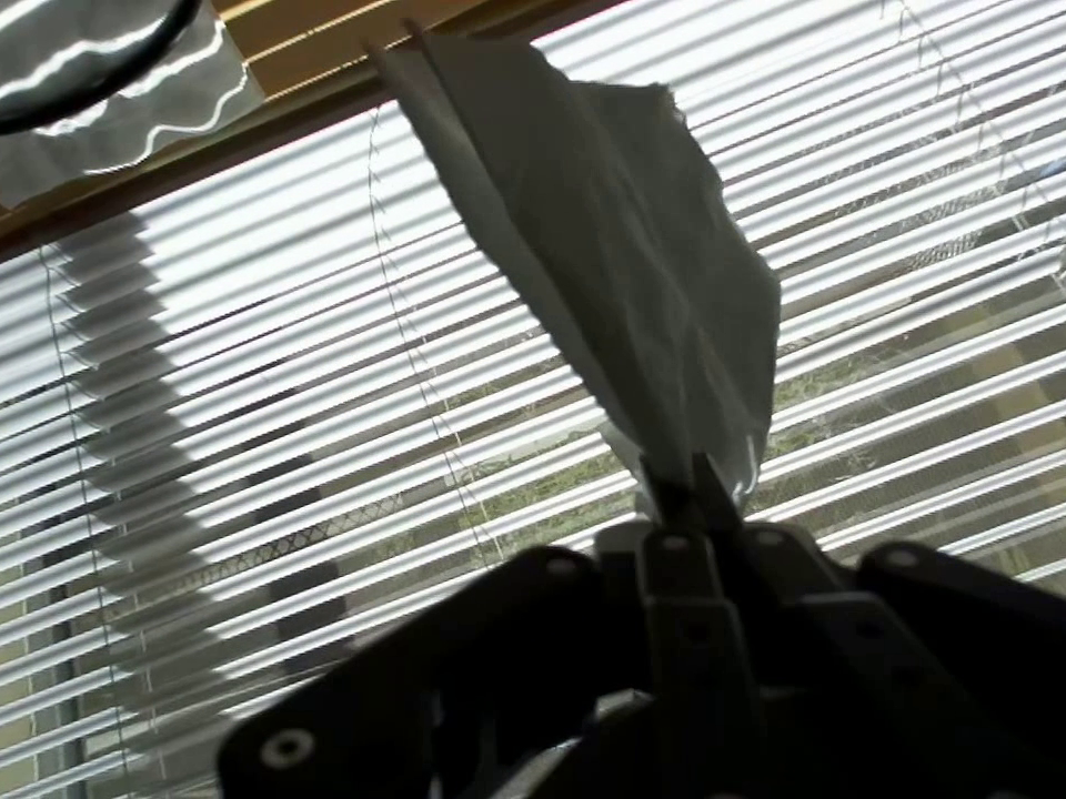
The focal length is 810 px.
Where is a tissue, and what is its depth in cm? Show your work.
Location: (635, 245)
Opposite edges: (497, 40), (756, 480)
Span in pixels = √((756 - 497)² + (480 - 40)²) = 511 px
Actual span ≈ 9.9 cm
Distance from the camera = focal length × actual span / span in pixels = 810 × 9.9 / 511 = 15.7 cm
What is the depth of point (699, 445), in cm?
15.0
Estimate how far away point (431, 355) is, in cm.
46.8
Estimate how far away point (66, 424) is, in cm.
49.0
